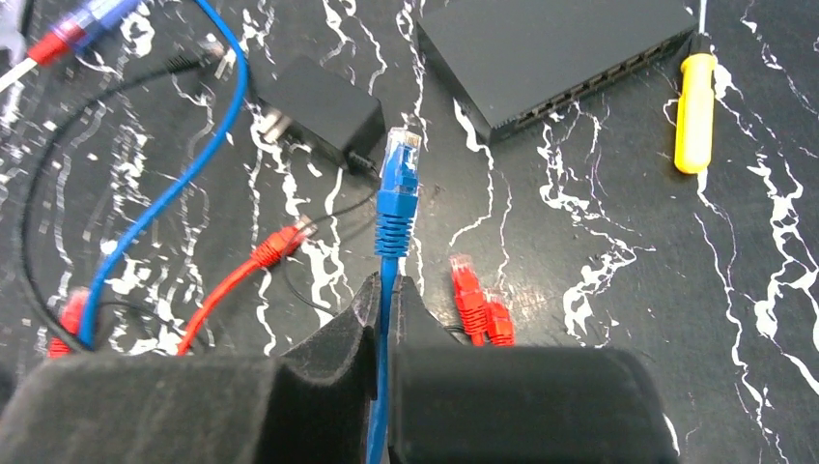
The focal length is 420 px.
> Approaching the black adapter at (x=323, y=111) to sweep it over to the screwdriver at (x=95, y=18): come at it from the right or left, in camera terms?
right
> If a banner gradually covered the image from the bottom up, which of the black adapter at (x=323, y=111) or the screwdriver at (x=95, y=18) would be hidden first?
the black adapter
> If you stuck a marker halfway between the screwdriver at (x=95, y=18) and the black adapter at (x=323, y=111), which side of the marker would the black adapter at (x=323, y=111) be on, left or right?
right
